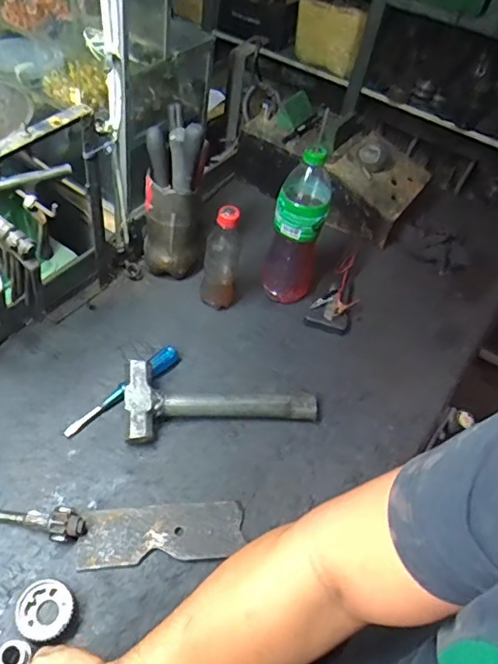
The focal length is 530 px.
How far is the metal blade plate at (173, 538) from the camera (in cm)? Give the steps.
Endpoints: (78, 541), (242, 528)
Real span ≈ 20.2 cm
Span in pixels = √((242 − 78)² + (541 − 528)²) = 165 px
Depth = focal length × real span ÷ span in pixels = 530 × 20.2 ÷ 165 = 64.9 cm
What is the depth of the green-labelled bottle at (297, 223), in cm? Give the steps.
Endpoints: (318, 144), (279, 302)
Real span ≈ 25.2 cm
Span in pixels = √((318 − 279)² + (302 − 144)²) = 163 px
Depth = focal length × real span ÷ span in pixels = 530 × 25.2 ÷ 163 = 81.9 cm
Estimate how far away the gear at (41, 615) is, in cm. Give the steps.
Endpoints: (45, 578), (45, 643)
Real span ≈ 7.1 cm
Span in pixels = 643 − 578 = 65 px
Depth = focal length × real span ÷ span in pixels = 530 × 7.1 ÷ 65 = 57.9 cm
